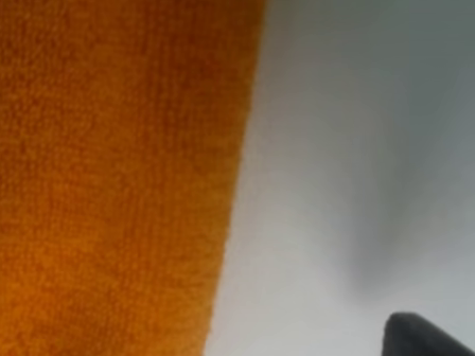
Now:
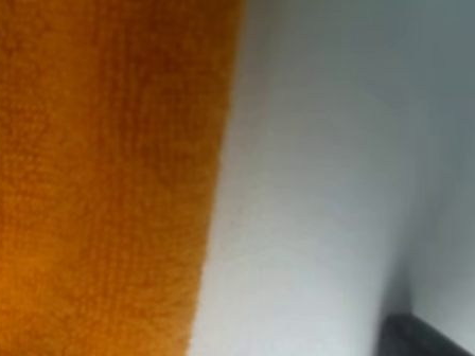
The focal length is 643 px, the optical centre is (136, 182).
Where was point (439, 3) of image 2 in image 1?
[432, 25]
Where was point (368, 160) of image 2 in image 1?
[370, 158]
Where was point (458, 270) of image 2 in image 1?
[446, 255]
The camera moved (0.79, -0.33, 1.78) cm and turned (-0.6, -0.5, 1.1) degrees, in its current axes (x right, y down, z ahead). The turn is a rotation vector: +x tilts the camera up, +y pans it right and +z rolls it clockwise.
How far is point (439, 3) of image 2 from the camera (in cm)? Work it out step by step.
Same point in image 1: (432, 25)
Lens distortion: small
With the camera's turn undone = (432, 25) rotated by (0.6, 0.5, -1.1) degrees = (436, 11)
Disparity in y = 11 - 3 = 8 px, too small to triangulate
Estimated depth ~ 10.1 cm
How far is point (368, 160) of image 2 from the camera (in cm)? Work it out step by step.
Same point in image 1: (370, 158)
Lens distortion: small
With the camera's turn undone = (370, 158) rotated by (0.6, 0.5, -1.1) degrees = (376, 147)
Disparity in y = 147 - 160 = -13 px
Pixels from centre = 147 - 182 = -35 px
Depth = (focal length * move down - pixels from centre * move ahead) / disparity = (643 * (-0.33) - (-35) * 1.78) / (-13) = (-212.19 - (-62.3)) / (-13) = -149.89 / (-13) = 11.5 cm
